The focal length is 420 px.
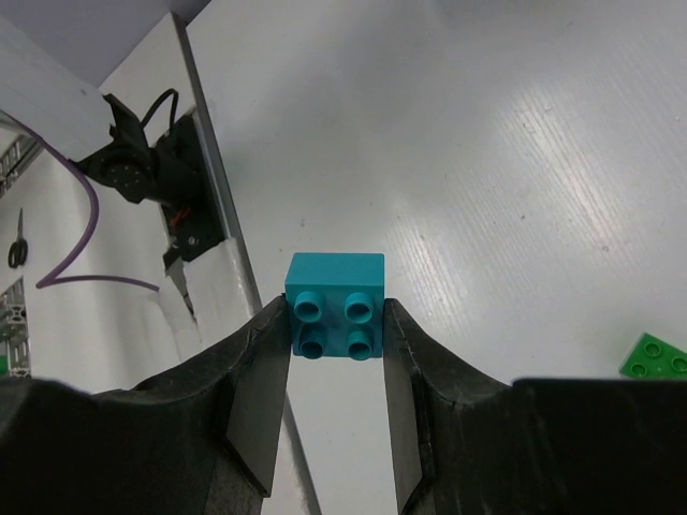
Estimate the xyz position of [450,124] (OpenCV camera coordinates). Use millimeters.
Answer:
(90, -119, 383)

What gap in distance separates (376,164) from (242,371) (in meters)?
0.36

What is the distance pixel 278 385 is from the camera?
118 mm

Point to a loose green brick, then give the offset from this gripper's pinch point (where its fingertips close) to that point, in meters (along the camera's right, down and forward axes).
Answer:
(655, 357), offset (0.199, 0.047, 0.116)

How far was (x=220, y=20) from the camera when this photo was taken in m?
0.58

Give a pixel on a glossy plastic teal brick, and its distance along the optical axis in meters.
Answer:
(335, 306), 0.135 meters

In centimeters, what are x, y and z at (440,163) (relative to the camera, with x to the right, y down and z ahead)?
(8.1, -8.3, 38.3)

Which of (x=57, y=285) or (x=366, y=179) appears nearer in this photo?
(x=366, y=179)

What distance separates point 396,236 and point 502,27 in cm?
20.8

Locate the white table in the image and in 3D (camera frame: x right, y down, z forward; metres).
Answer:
(483, 161), at (0.114, -0.081, 0.363)

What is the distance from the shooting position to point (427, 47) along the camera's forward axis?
1.333 ft

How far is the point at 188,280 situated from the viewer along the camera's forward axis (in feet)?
1.74

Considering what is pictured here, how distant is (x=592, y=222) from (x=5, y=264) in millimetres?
988

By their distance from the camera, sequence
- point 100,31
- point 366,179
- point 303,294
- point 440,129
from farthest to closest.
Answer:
point 100,31, point 366,179, point 440,129, point 303,294

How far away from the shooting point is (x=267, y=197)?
48.8 cm

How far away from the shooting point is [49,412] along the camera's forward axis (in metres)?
0.04

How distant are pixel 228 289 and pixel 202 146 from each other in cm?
19.4

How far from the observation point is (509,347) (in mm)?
331

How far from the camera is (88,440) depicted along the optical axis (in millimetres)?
40

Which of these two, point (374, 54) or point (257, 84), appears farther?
point (257, 84)
